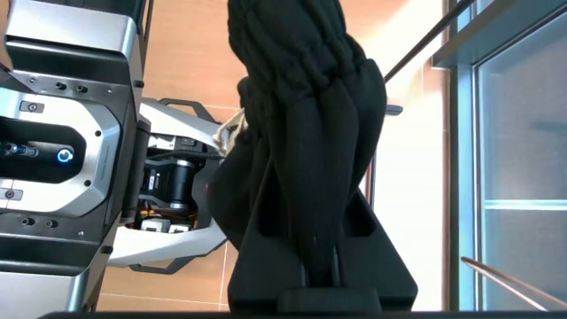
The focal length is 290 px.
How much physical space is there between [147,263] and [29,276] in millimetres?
715

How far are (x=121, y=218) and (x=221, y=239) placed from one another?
0.541 meters

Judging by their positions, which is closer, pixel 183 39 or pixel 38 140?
pixel 38 140

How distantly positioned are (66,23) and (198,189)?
0.709 meters

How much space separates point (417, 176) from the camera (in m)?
1.260

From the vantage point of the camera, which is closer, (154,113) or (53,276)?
(53,276)

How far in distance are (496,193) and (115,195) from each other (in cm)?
133.9

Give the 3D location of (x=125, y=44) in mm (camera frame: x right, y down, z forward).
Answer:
(-202, -150, 367)

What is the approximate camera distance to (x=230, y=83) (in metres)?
1.285

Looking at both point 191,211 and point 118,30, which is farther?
point 191,211

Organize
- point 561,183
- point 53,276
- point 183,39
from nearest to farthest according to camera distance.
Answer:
point 53,276 < point 561,183 < point 183,39

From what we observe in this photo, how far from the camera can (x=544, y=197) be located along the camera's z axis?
0.961 m

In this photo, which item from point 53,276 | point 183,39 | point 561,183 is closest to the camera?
point 53,276

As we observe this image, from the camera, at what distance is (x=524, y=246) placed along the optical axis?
3.339ft

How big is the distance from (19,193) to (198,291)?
969mm

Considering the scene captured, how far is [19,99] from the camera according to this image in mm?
347

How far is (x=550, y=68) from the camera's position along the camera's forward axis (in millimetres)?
970

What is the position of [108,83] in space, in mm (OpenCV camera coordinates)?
(-235, -105, 386)

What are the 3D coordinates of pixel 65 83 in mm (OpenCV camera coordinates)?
(-287, -102, 374)

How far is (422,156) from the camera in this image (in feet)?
4.202

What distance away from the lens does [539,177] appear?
38.72 inches

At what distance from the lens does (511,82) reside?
3.722ft

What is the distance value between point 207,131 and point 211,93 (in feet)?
1.118
